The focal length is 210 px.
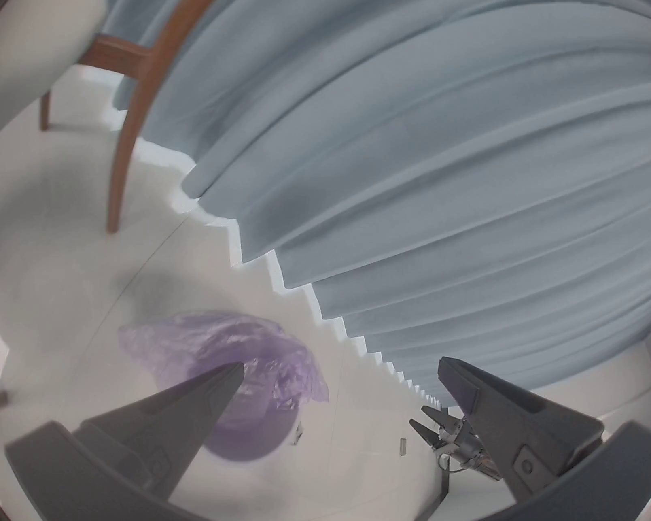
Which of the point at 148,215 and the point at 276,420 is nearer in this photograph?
the point at 276,420

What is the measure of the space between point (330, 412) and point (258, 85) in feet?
3.253

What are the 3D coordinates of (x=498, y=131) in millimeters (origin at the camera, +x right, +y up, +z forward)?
(303, 230, 261)

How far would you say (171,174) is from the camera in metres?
0.482

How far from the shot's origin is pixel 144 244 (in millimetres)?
393

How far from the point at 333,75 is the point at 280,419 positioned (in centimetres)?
58.9

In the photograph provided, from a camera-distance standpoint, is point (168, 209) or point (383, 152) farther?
point (168, 209)

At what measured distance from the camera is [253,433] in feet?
0.931

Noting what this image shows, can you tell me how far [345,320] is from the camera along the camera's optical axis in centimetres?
87.1

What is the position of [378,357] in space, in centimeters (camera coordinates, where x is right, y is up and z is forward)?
(29.3, -54.8, 109.8)

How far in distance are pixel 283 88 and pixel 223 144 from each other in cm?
16.8

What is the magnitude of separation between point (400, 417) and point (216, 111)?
5.504 ft

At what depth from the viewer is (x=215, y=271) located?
532 millimetres

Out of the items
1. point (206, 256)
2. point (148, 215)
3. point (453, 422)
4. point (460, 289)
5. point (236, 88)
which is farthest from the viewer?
point (460, 289)

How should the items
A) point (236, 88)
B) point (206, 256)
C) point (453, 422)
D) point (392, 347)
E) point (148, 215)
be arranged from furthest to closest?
1. point (392, 347)
2. point (206, 256)
3. point (148, 215)
4. point (236, 88)
5. point (453, 422)

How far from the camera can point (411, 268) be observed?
0.600 meters

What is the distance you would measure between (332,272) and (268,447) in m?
0.446

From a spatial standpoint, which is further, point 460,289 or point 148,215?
point 460,289

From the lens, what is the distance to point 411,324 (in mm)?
727

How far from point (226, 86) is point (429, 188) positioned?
19.75 inches

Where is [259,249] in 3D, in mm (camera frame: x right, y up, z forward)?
(-175, 28, 543)

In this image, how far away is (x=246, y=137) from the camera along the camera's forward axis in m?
0.363

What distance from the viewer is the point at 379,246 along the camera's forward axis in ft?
1.704
